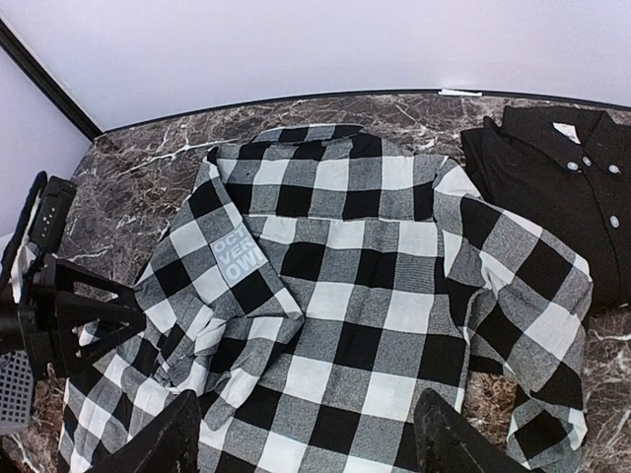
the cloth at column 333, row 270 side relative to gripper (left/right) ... right
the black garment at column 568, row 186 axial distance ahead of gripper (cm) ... 19.7
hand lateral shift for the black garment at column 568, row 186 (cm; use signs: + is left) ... -25.7
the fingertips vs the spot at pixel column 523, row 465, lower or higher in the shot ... higher
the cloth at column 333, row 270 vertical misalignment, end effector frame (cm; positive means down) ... 9.0
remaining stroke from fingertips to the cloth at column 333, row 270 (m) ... 0.230
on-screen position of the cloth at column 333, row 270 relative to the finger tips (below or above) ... above
